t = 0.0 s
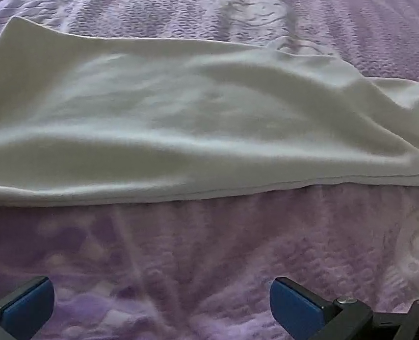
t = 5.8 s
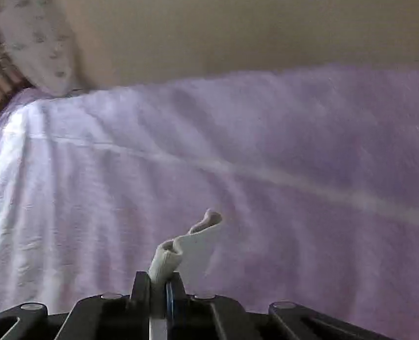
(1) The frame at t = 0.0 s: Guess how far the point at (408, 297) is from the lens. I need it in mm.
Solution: The camera is 173 mm from the point at (408, 297).
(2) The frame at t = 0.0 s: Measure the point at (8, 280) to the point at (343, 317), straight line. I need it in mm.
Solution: My estimate is 158 mm.
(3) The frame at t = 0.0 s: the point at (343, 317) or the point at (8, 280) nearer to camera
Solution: The closer one is the point at (343, 317).
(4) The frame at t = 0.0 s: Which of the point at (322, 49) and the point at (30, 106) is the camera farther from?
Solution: The more distant is the point at (322, 49).
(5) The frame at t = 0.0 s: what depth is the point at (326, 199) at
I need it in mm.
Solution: About 213 mm from the camera.
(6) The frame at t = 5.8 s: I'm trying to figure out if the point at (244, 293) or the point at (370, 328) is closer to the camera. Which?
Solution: The point at (370, 328) is in front.
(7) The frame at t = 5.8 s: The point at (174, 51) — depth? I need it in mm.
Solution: 1185 mm from the camera.
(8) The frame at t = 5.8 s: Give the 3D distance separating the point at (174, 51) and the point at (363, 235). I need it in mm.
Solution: Just about 1101 mm.
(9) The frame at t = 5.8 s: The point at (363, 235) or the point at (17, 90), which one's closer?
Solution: The closer one is the point at (363, 235).
